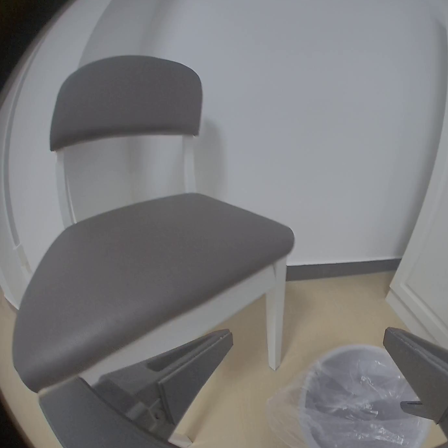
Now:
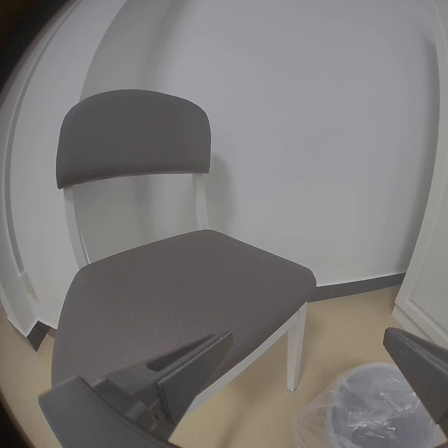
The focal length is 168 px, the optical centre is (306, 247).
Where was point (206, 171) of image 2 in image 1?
[196, 133]
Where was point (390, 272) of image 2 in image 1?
[386, 256]
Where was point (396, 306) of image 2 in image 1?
[391, 291]
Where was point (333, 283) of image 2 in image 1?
[326, 262]
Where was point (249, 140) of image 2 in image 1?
[244, 106]
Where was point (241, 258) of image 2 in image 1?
[218, 214]
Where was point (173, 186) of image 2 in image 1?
[165, 152]
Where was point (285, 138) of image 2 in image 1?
[282, 105]
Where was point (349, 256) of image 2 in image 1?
[345, 234]
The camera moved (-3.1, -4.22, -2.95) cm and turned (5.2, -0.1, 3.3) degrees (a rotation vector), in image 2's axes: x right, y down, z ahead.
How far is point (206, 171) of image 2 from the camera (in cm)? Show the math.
Match in image 1: (196, 133)
Lens distortion: too large to triangulate
Depth by eye ≈ 39.3 cm
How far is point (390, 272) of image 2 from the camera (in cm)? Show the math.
Match in image 1: (386, 256)
Lens distortion: too large to triangulate
Depth by eye ≈ 93.4 cm
